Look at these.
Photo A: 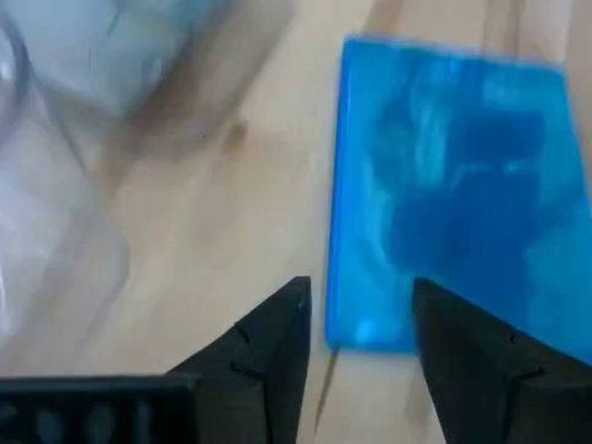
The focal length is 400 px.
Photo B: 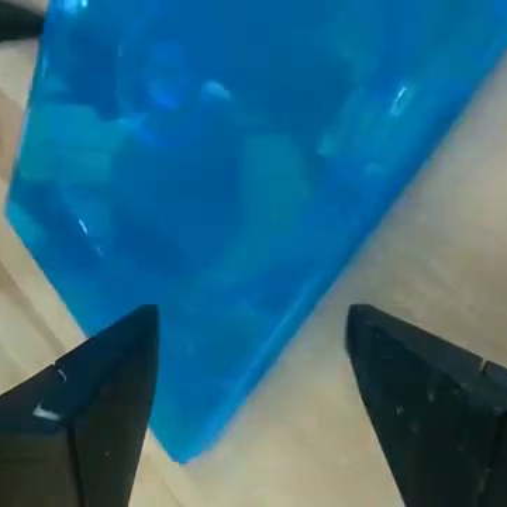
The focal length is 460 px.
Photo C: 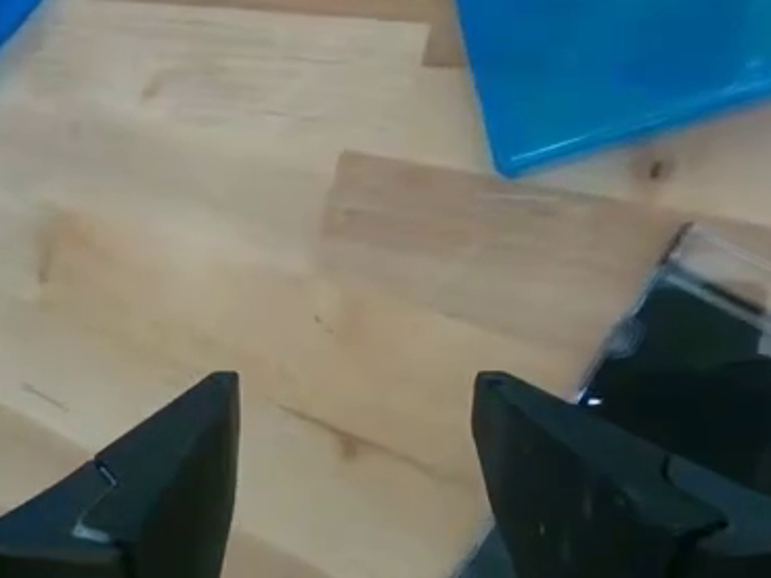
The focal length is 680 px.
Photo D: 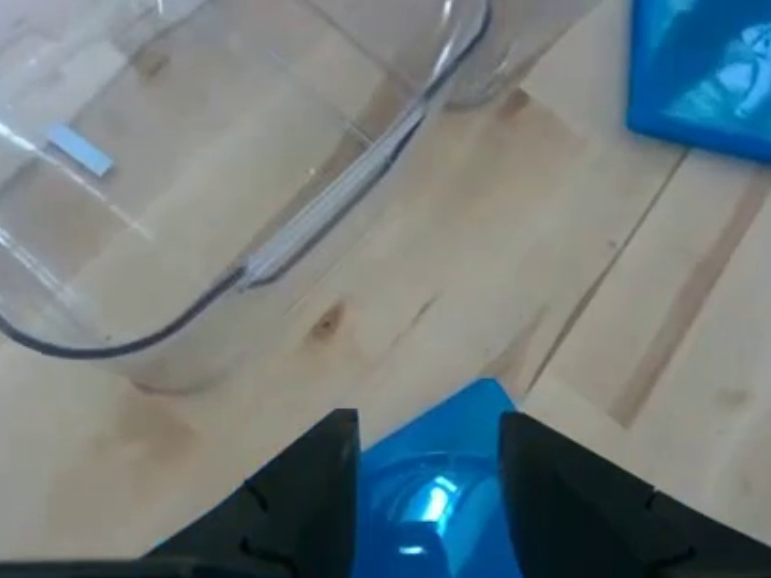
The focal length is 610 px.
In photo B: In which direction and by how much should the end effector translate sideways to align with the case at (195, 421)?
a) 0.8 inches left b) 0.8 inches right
a
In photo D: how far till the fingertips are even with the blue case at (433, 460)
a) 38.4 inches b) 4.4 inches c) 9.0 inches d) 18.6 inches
b
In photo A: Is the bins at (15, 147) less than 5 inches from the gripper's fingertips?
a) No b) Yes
a
